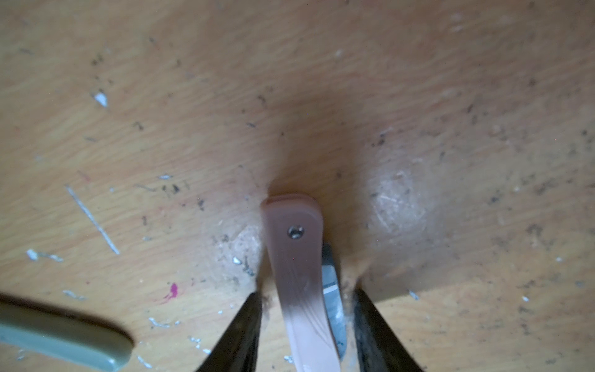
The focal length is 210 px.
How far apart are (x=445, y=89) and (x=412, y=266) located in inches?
2.47

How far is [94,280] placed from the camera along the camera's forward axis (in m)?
0.100

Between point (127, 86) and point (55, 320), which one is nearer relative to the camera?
point (127, 86)

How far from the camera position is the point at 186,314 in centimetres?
10.5

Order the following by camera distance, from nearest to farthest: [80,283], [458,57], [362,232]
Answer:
[458,57], [362,232], [80,283]

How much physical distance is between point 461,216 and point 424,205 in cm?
1.5

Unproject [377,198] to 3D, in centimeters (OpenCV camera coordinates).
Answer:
(2.8, 0.5, 7.6)

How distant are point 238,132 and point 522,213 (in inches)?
4.09

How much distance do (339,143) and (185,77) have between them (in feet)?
0.173

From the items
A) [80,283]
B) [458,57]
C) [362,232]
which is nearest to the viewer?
[458,57]

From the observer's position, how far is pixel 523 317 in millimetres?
93

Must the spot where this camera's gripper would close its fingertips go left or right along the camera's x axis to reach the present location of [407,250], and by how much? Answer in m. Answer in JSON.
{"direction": "right", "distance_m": 0.042}

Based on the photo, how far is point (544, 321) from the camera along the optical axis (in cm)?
9.4

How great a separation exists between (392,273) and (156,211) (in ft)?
0.328

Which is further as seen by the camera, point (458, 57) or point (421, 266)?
point (421, 266)

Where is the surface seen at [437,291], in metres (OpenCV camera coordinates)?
(0.060, 0.043, 0.090)

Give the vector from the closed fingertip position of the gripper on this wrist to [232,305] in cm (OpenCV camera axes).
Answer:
(-3.3, 0.4, 0.5)

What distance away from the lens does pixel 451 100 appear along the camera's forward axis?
0.207 ft

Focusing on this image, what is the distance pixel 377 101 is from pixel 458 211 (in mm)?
49

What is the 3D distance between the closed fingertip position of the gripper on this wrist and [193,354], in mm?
75

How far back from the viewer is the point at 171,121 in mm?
71

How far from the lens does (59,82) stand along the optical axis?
68mm

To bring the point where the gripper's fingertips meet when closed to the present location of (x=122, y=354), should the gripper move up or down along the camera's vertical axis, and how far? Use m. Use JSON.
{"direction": "down", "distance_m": 0.033}

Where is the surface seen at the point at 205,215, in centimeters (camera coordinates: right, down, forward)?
(-3.8, 1.1, 8.3)

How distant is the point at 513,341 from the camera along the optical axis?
0.099 m

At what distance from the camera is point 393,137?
0.068m
